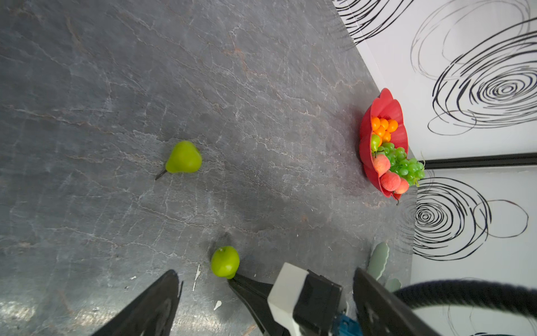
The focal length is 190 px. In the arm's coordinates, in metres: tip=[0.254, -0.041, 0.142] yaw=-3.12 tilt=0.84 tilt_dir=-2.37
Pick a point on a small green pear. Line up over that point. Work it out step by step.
Small green pear: pixel (185, 156)
Going straight down, the gripper lands at: (183, 228)
Offset right in the picture ~ -0.009 m
Offset up in the picture ~ 0.068 m
Picture right, in the arm's axes = (cos(yaw), sin(yaw)) = (cos(-3.12), sin(-3.12)) = (-1.000, -0.022)
Picture up, in the arm's axes = (-sin(yaw), cos(yaw)) = (0.022, -1.000)
Move = offset right * picture right + offset up * picture up = -0.009 * (-1.000, -0.022) + 0.068 * (0.022, -1.000) = (0.010, -0.068) m
New position = tip + move = (0.254, -0.041) + (0.010, -0.068) = (0.264, -0.109) m
Distance to move = sqrt(0.010**2 + (-0.068)**2) = 0.069 m
Lined up before the move (within 0.02 m)? 0.069 >= 0.02, so no
